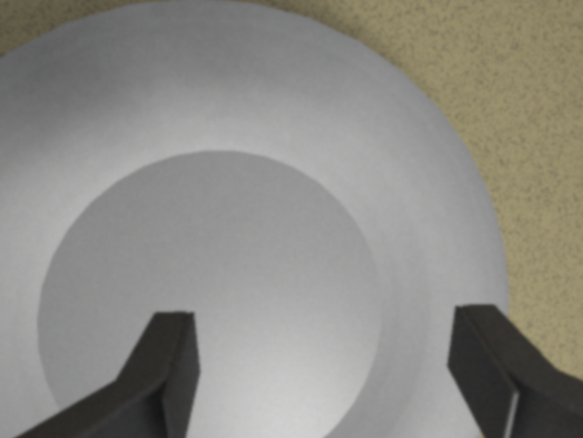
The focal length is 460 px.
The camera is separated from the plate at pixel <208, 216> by 0.196m.
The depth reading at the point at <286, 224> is 0.205m.
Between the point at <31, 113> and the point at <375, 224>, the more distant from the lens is the point at <375, 224>.
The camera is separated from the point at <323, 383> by 0.215m.
